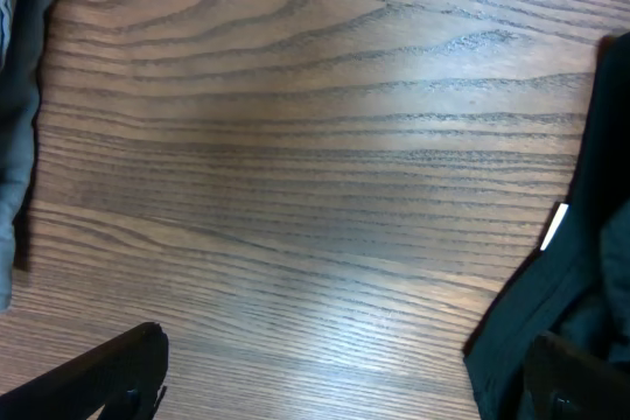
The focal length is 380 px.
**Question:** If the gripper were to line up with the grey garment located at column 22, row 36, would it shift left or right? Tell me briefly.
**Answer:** Left.

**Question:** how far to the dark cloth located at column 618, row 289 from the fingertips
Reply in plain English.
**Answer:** Around 17.7 cm to the dark cloth located at column 618, row 289.

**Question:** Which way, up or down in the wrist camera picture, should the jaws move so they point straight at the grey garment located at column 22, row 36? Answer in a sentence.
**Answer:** I'd say up.

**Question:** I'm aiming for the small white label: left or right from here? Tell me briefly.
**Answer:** Should be right.

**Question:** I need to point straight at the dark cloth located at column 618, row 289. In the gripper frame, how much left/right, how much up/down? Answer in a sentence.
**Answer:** The alignment correction needed for the dark cloth located at column 618, row 289 in gripper coordinates is 14.3 cm right and 5.2 cm down.

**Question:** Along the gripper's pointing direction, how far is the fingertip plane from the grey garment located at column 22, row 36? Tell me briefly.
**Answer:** About 10.3 cm, forward only.

